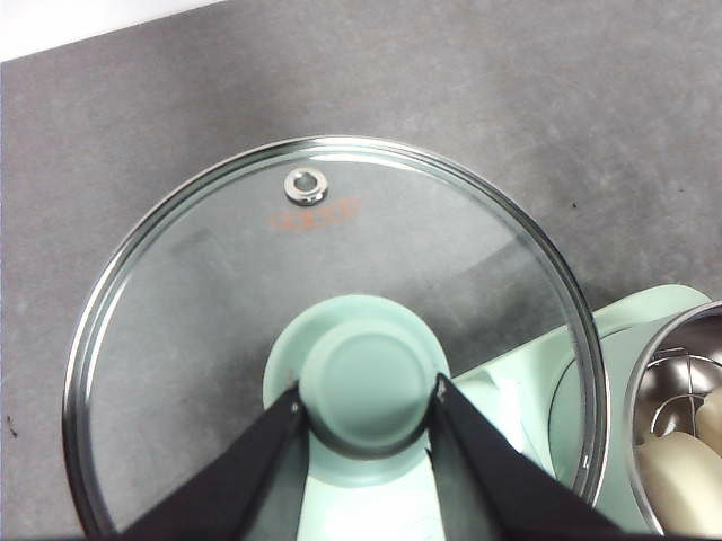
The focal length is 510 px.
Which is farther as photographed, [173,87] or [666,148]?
[666,148]

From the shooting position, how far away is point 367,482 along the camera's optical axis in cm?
11.7

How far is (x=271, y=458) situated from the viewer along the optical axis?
8.5 centimetres

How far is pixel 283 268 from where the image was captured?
394mm

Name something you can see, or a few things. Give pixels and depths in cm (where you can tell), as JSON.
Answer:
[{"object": "pale bun", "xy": [683, 478], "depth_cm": 26.8}, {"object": "glass lid", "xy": [204, 304]}]

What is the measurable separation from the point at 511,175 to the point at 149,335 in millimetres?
317

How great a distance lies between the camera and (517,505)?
71 millimetres

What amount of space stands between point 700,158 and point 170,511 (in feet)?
1.74

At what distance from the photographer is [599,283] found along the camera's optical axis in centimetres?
42.4

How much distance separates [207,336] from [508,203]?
10.85 inches

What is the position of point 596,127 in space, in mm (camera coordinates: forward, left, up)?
(464, -204, 129)

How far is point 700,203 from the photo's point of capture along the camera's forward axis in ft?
1.49

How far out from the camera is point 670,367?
0.31 meters

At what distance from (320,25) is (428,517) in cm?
42.0

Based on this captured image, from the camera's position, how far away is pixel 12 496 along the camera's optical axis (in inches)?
13.20

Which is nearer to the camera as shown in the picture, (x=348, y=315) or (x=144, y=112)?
(x=348, y=315)

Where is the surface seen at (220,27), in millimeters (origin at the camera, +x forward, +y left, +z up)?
(448, 129, 212)

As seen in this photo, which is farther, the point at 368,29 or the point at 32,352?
the point at 368,29
